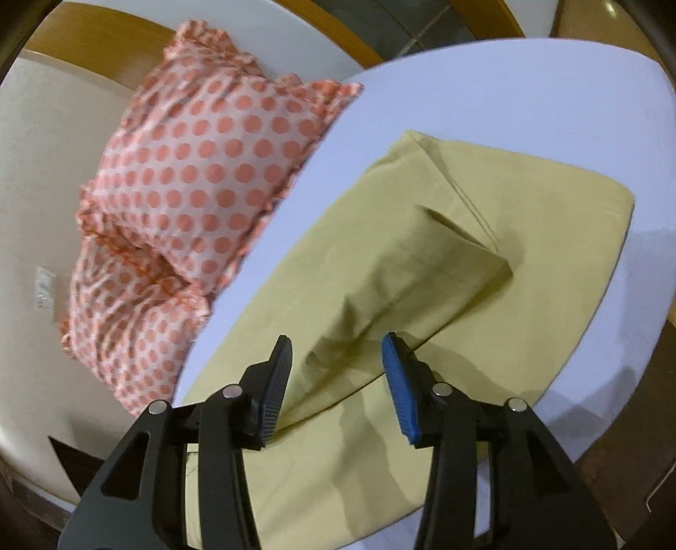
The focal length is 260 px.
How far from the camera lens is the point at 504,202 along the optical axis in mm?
113

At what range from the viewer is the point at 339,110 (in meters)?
0.350

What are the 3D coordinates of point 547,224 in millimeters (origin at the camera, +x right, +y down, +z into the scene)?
(98, -24, 90)

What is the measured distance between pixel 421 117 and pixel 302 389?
23.8 centimetres

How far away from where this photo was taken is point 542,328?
0.079 m

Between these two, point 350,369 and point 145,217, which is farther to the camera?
point 145,217

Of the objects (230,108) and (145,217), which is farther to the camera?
(145,217)

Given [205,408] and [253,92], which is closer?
[205,408]

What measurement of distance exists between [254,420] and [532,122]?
21.3 cm

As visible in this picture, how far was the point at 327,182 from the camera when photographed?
274 mm

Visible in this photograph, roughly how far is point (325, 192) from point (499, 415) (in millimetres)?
252

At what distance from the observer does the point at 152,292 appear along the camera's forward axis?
471 mm

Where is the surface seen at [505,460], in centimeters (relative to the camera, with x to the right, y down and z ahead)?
(4.5, 5.0, 4.6)

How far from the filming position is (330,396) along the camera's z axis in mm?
136

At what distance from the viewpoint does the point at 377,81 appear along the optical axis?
0.324m

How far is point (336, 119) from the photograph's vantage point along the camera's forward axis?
13.83 inches

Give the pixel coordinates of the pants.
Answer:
(423, 261)

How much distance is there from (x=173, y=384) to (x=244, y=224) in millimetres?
387
